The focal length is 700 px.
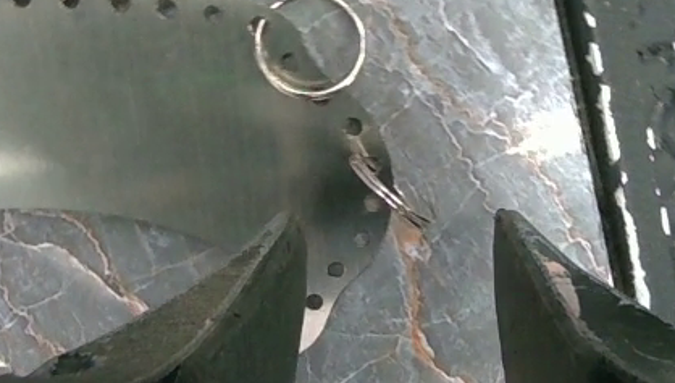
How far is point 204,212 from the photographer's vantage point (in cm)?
16.5

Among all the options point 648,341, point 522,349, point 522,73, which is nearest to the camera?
point 648,341

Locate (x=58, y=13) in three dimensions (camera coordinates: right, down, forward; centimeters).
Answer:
(-6.0, -3.9, 15.4)

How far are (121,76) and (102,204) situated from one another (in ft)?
0.099

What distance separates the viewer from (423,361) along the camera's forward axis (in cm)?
17.1

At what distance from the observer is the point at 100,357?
0.082m

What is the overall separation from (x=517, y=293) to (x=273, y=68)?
73mm

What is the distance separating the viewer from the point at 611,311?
91mm

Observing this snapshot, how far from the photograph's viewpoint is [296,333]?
0.135 metres

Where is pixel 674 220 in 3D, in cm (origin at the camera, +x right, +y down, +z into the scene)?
(7.8, 0.7, 15.5)

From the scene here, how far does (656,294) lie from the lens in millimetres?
161

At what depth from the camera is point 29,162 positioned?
0.165m

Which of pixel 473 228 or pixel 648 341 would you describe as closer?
pixel 648 341

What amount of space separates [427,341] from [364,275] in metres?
0.023

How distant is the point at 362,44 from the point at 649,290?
0.291 ft

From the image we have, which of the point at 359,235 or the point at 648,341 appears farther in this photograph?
the point at 359,235

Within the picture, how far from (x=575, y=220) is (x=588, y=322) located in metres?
0.075

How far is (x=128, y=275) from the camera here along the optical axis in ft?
0.561

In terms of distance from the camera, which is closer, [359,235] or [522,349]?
[522,349]

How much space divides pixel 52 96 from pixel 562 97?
113 millimetres

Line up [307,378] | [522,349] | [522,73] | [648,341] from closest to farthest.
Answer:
[648,341]
[522,349]
[522,73]
[307,378]

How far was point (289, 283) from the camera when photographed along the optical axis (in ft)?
0.421

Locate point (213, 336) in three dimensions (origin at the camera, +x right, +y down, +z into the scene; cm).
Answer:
(-1.5, 1.7, 8.8)
